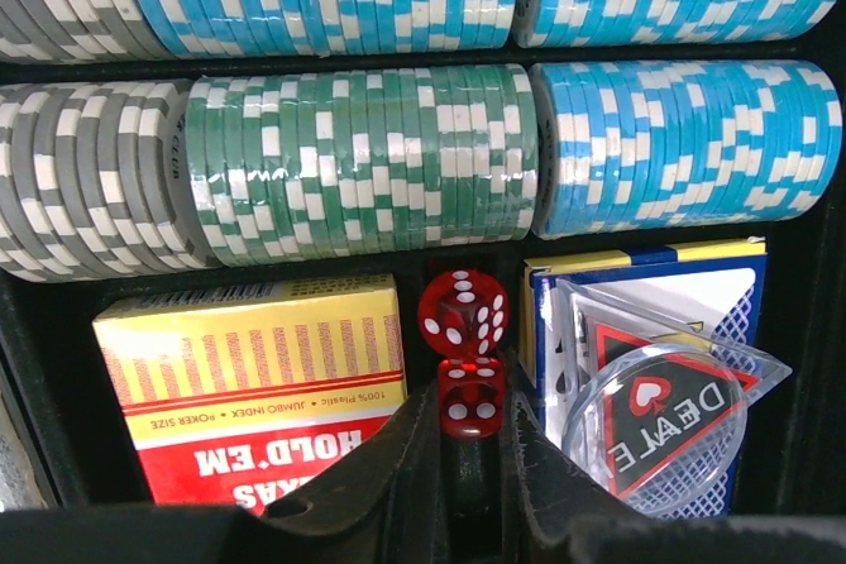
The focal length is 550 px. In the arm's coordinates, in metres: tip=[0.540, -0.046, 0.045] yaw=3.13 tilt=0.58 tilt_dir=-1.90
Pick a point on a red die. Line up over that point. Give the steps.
Red die: at (469, 378)
Spot straight below the gripper: (469, 397)
Error right in the image ≈ -0.001 m
Error up in the image ≈ 0.007 m
Image right, in the arm's axes = (cos(yaw), sin(yaw)) = (cos(3.13), sin(3.13)) = (-1.000, 0.012)
Image up, in the arm's axes = (-sin(yaw), cos(yaw)) = (-0.012, -1.000)
Move = error right · image right + error up · image up = -0.001 · (-1.000, 0.012) + 0.007 · (-0.012, -1.000) = (0.001, -0.007) m
Goal = tip + move = (0.540, -0.046) + (0.001, -0.007) = (0.541, -0.053) m
Length of the move = √(0.001² + (-0.007)²) = 0.007 m
Lined up already (within 0.02 m)? 0.007 < 0.02, so yes
